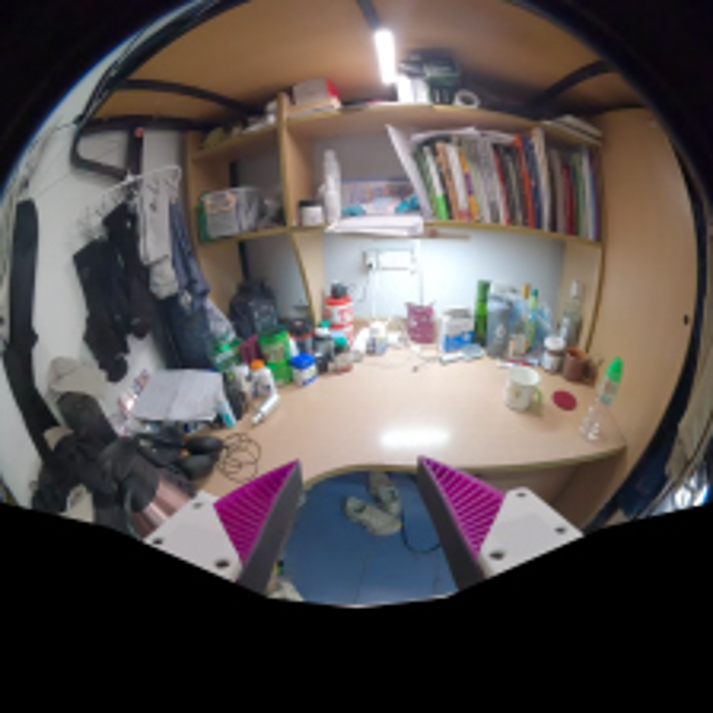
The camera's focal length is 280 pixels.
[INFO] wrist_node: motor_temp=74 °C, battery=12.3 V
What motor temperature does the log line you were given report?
74 °C
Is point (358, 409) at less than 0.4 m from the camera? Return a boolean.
false
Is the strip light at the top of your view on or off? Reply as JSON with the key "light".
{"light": "on"}
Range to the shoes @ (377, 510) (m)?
approximately 1.14 m
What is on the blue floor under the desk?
A pair of light-coloured shoes is on the floor under the desk.
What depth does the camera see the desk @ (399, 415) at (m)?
approximately 0.71 m
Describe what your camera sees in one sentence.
A wide-angle view of a wooden desk with bottles, jars and a mug on it, shelves of books above, dark clothes hanging on the left, and two gripper fingers with magenta ridged pads in the foreground.
